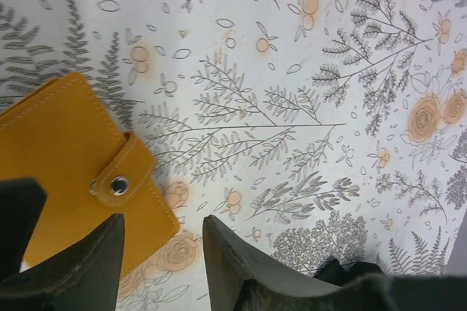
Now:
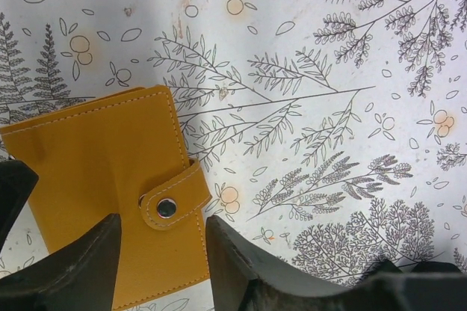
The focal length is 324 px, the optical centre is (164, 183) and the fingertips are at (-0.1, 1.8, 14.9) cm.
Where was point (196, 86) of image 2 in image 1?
[224, 105]
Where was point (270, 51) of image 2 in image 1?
[281, 86]
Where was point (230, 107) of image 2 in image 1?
[246, 126]
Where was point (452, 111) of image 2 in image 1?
[389, 150]
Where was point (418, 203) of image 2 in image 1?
[359, 217]
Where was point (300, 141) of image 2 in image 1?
[290, 160]
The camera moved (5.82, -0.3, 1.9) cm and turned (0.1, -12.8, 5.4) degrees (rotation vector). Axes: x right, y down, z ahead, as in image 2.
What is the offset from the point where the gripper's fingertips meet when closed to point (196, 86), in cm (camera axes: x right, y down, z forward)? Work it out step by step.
In image 1: (224, 105)
Lens distortion: small
Without the rotation = (224, 105) rotated by (-0.1, 12.8, -5.4) degrees = (295, 91)
Parallax in x = 295 - 196 = 99 px
Pixels from centre = 295 - 164 = 131 px
Depth = (focal length * move right - pixels from centre * move ahead) / parallax = (324 * 5.82 - 131 * 1.9) / 99 = (1885.68 - 248.9) / 99 = 1636.78 / 99 = 16.5 cm
Right of the camera = (x - centre x) * depth / focal length = (196 - 164) * 16.5 / 324 = 1.6 cm
Down from the camera = (y - centre y) * depth / focal length = (86 - 183) * 16.5 / 324 = -4.9 cm
From the fingertips = (right, down, depth) - fingertips = (1.6, -4.9, 16.5) - (-0.1, 1.8, 14.9) = (1.7, -6.7, 1.6) cm
Would closing now pinch that exact spot? no
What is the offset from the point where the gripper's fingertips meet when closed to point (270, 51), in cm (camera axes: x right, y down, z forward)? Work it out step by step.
In image 1: (281, 86)
Lens distortion: small
Without the rotation = (281, 86) rotated by (-0.1, 12.8, -5.4) degrees = (360, 60)
Parallax in x = 360 - 270 = 90 px
Pixels from centre = 360 - 164 = 196 px
Depth = (focal length * move right - pixels from centre * move ahead) / parallax = (324 * 5.82 - 196 * 1.9) / 90 = (1885.68 - 372.4) / 90 = 1513.28 / 90 = 16.8 cm
Right of the camera = (x - centre x) * depth / focal length = (270 - 164) * 16.8 / 324 = 5.5 cm
Down from the camera = (y - centre y) * depth / focal length = (51 - 183) * 16.8 / 324 = -6.8 cm
From the fingertips = (right, down, depth) - fingertips = (5.5, -6.8, 16.8) - (-0.1, 1.8, 14.9) = (5.6, -8.6, 1.9) cm
Would closing now pinch that exact spot? no
